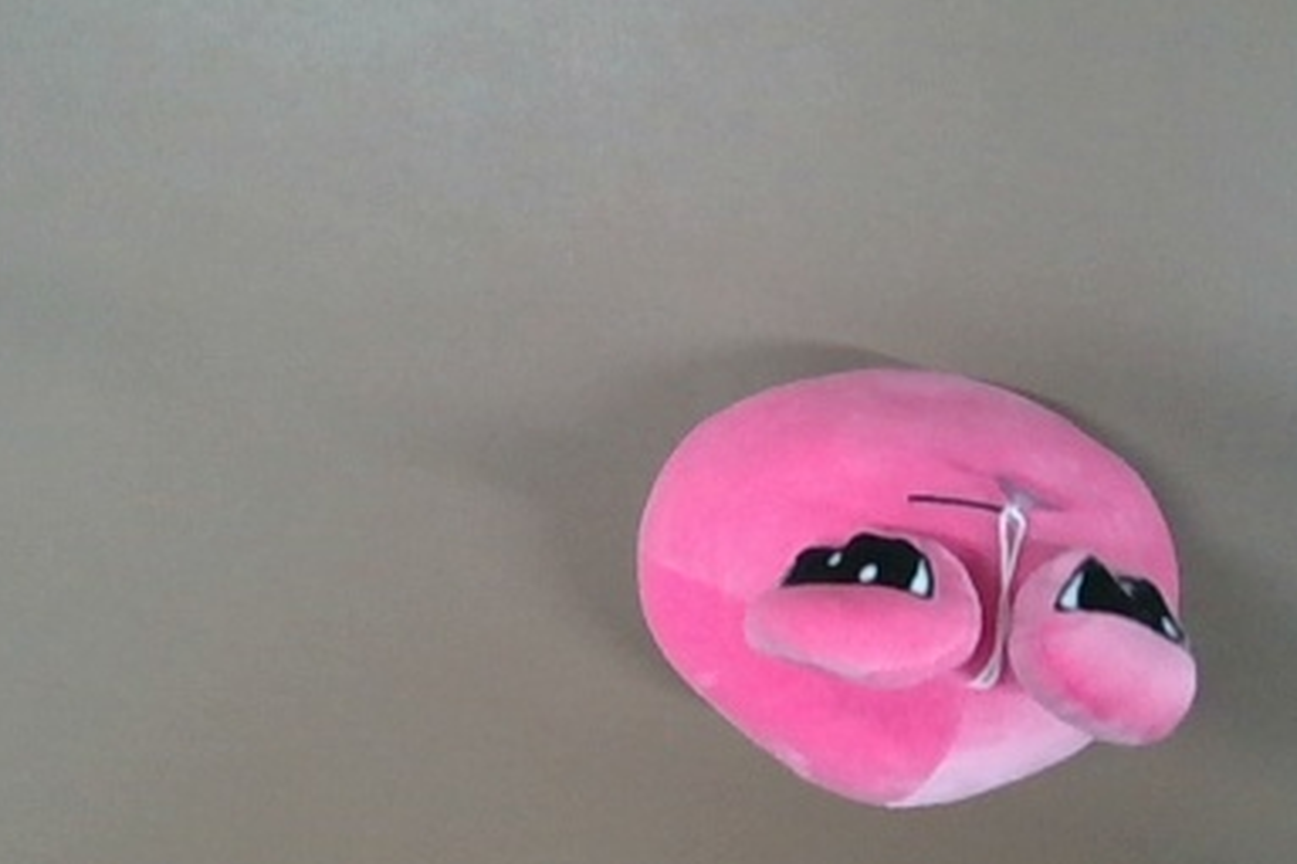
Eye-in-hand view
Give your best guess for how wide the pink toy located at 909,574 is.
~0.18 metres.

